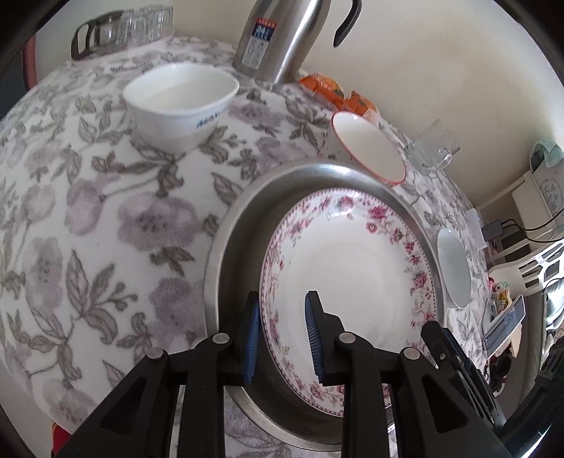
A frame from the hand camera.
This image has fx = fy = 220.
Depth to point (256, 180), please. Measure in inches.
5.5 inches

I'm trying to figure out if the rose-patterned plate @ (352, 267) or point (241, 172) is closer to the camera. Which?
the rose-patterned plate @ (352, 267)

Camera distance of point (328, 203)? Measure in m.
0.168 metres

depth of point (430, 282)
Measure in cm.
17.9 centimetres

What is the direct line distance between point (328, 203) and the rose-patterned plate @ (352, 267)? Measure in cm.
5.9 centimetres

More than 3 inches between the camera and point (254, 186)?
yes

